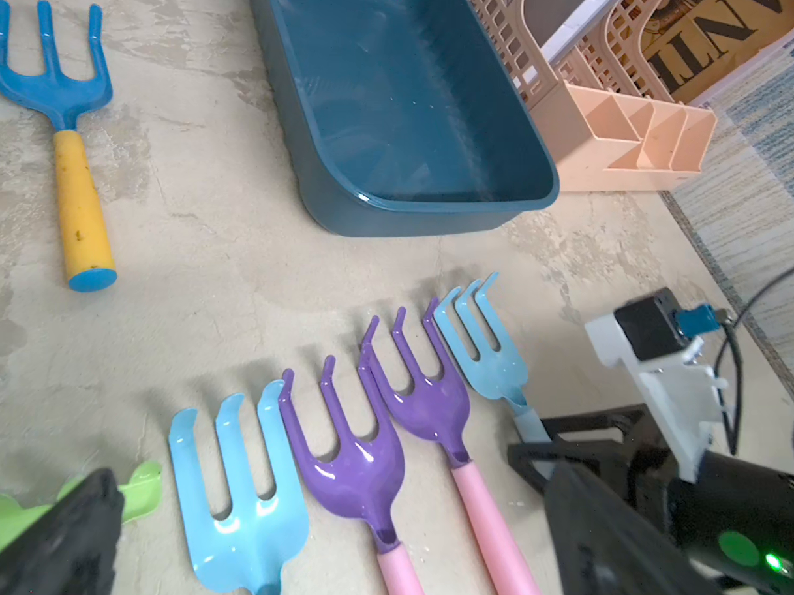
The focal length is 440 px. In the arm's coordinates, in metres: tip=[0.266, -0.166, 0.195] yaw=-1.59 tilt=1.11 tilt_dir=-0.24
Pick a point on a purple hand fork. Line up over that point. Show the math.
Purple hand fork: at (355, 483)
Where the gripper would land: (208, 530)
Gap right in the image ≈ 0.084 m
Gap up in the image ≈ 0.024 m
Image right, in the arm's axes = (cos(yaw), sin(yaw)) = (cos(-1.59), sin(-1.59)) = (-0.019, -1.000)
Image up, in the arm's axes = (-sin(yaw), cos(yaw)) = (1.000, -0.019)
Move = gap right × image right + gap up × image up = 0.084 × (-0.019, -1.000) + 0.024 × (1.000, -0.019) = (0.022, -0.084) m
New position = tip + move = (0.266, -0.166) + (0.022, -0.084) = (0.288, -0.250) m
Length of the move = √(0.022² + (-0.084)²) = 0.087 m
Lined up to begin with (within 0.02 m)? 0.087 ≥ 0.02, so no
